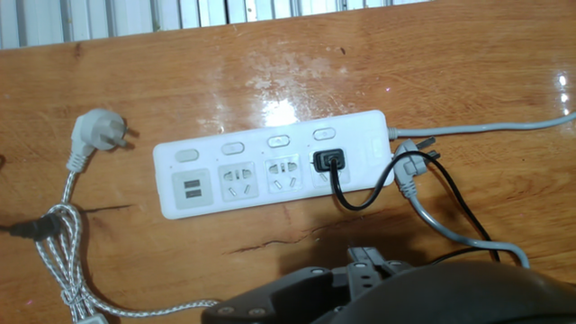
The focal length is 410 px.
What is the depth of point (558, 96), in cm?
39.7
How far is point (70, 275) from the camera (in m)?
0.381
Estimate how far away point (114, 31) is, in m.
0.404
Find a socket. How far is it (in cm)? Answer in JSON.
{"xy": [237, 175], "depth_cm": 36.7}
